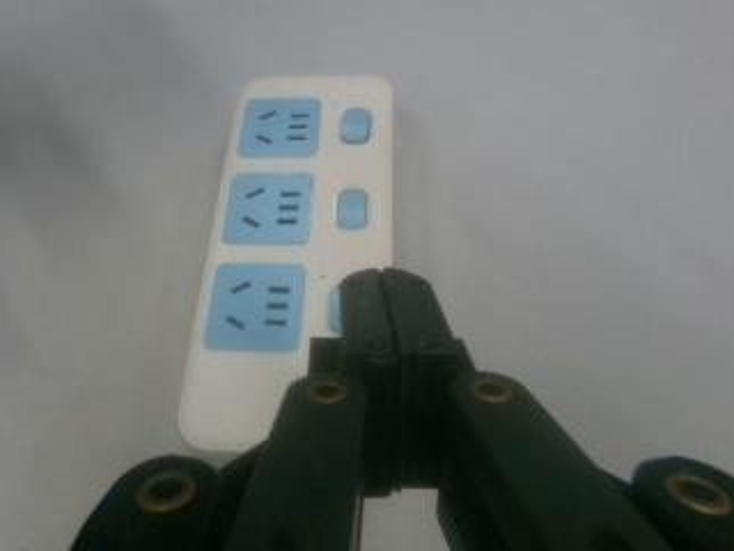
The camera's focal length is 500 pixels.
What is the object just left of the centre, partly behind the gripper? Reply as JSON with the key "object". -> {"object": "power strip"}
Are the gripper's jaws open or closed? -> Closed together
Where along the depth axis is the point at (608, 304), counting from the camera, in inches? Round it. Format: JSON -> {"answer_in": 8}
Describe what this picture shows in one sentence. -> A black gripper reaches over a white power strip with three blue sockets and blue switches, lying on a plain grey surface.
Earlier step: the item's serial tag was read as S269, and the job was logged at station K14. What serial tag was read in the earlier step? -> S269
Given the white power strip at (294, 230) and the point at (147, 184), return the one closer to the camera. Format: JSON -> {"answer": "white power strip at (294, 230)"}
